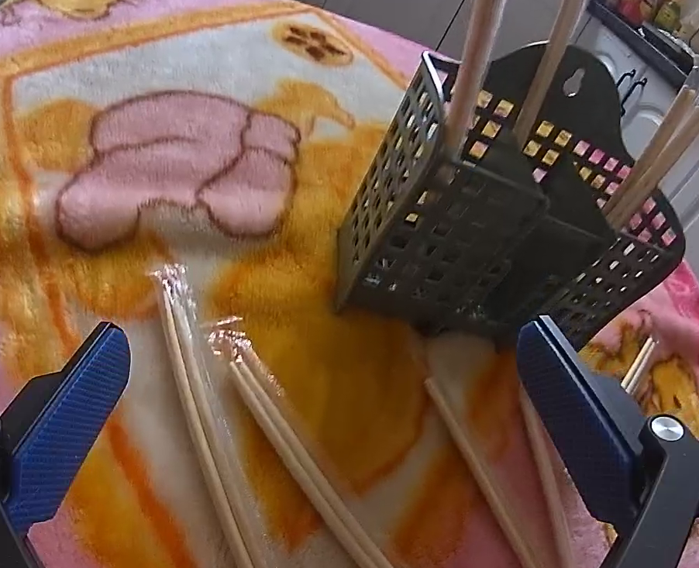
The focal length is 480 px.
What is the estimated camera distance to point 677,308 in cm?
43.1

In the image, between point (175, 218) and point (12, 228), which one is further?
point (175, 218)

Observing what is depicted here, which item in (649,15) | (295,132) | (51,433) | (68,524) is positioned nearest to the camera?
(51,433)

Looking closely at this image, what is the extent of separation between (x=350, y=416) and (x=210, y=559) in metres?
0.093

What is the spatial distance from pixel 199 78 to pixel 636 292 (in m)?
0.343

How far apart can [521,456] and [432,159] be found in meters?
0.169

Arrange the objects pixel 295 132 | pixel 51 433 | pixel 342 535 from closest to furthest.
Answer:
1. pixel 51 433
2. pixel 342 535
3. pixel 295 132

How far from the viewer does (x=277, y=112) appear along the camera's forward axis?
342 mm

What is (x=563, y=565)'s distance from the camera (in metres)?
0.204

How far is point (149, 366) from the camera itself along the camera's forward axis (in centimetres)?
19.1

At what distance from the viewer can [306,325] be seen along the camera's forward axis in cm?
23.9

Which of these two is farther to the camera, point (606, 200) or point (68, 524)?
point (606, 200)

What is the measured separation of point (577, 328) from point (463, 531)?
5.81 inches

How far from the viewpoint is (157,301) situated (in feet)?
0.688

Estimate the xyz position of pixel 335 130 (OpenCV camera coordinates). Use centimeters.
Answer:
(-1.0, -11.8, 35.8)

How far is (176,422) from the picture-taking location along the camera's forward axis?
0.182 meters

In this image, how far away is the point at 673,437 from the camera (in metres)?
0.070

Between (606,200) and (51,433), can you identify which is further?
(606,200)

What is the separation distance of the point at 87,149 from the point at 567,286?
28.5cm

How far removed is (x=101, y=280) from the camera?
0.203m

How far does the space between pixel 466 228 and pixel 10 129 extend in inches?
10.39

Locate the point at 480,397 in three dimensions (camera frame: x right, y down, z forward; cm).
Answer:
(7.3, 6.5, 25.7)

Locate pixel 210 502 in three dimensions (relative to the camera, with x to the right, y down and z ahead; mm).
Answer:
(-52, 88, 169)
